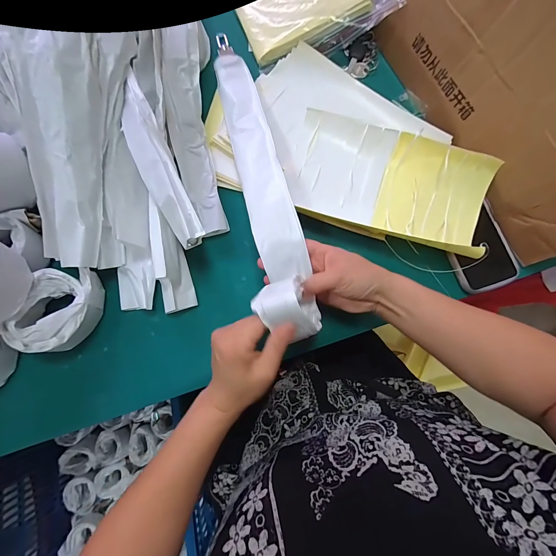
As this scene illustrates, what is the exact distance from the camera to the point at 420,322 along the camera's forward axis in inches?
12.39

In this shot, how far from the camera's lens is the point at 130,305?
15.00 inches

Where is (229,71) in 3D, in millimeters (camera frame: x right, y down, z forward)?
(-76, -320, 457)

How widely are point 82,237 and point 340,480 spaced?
0.36 meters

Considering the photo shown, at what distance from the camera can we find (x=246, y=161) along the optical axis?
39.2cm

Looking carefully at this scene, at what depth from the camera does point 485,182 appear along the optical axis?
0.41 m

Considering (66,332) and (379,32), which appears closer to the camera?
(66,332)

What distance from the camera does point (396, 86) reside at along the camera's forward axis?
1.561 ft

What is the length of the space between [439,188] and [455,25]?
20.8 cm

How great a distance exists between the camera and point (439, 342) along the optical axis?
0.31m

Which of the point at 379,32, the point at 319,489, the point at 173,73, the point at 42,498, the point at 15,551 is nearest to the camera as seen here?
the point at 319,489

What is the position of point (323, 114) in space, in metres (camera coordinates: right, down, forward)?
(0.067, -0.241, 0.435)

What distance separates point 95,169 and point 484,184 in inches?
19.89

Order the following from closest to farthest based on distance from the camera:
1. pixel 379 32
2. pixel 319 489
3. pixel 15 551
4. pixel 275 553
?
pixel 275 553 → pixel 319 489 → pixel 379 32 → pixel 15 551

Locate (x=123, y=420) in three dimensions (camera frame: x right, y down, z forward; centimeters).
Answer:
(-48.9, 45.1, 93.5)

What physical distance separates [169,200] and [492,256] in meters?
0.52

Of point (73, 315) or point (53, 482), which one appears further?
point (53, 482)

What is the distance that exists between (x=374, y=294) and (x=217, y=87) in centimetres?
39.9

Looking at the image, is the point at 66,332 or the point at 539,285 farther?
the point at 539,285

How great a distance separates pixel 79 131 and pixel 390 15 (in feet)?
1.58

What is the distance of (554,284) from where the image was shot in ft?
2.51

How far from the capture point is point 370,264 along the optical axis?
1.093 ft

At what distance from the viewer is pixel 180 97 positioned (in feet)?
1.36
